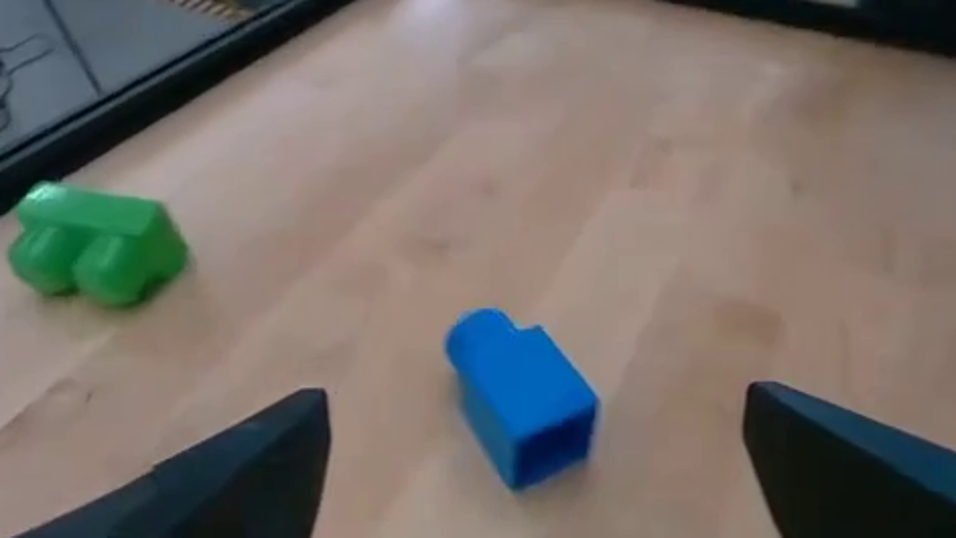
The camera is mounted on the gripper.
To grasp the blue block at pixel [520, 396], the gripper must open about 41 millimetres.
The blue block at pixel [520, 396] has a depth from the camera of 207 millimetres.
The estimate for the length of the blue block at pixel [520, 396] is 62 millimetres.
